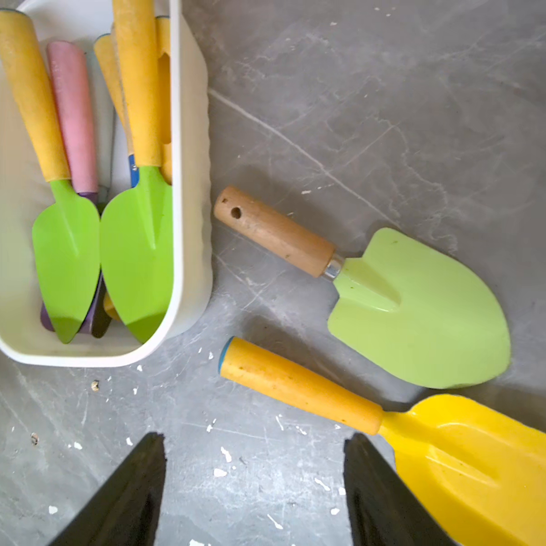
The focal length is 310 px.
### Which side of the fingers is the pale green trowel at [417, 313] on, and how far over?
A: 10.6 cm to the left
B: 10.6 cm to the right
B: 10.6 cm to the right

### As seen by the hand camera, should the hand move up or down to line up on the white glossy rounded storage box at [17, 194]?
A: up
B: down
A: up

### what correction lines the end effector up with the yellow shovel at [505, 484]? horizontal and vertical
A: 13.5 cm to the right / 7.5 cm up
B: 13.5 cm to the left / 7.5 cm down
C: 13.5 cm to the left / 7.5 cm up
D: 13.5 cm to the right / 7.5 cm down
D: 13.5 cm to the right / 7.5 cm down

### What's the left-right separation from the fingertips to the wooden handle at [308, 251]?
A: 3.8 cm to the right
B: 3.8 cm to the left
A: 3.8 cm to the right

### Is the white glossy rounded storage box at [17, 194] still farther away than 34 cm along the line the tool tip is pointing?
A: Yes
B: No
B: No

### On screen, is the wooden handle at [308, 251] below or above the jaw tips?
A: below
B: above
B: above

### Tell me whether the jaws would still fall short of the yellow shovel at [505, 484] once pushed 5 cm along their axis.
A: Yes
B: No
B: No

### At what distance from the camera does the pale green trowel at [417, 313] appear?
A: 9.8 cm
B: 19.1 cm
B: 19.1 cm

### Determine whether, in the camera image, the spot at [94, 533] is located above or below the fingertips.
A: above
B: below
B: below

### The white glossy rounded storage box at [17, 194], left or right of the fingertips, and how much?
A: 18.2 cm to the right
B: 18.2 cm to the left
B: 18.2 cm to the left

